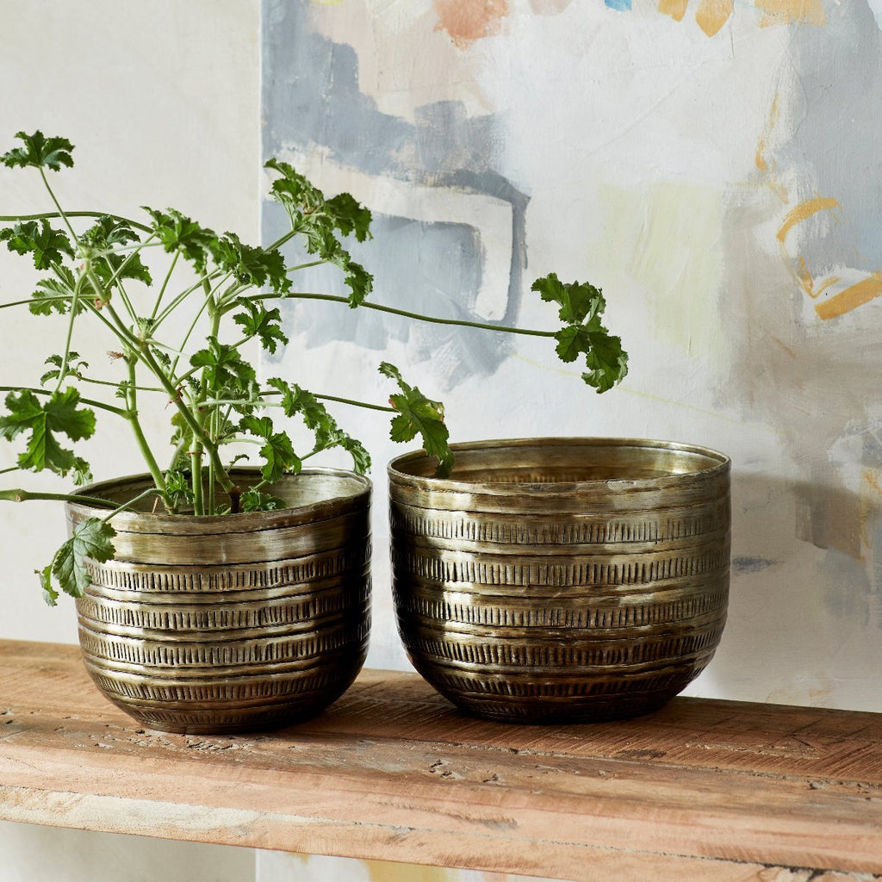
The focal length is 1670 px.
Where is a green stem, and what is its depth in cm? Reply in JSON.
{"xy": [414, 316], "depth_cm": 110.5}
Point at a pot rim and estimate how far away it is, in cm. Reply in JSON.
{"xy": [558, 486], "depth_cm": 107.5}
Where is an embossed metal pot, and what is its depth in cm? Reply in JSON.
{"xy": [561, 574], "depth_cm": 108.5}
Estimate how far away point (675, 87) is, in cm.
121.1
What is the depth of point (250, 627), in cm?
108.6
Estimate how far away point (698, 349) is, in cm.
123.2
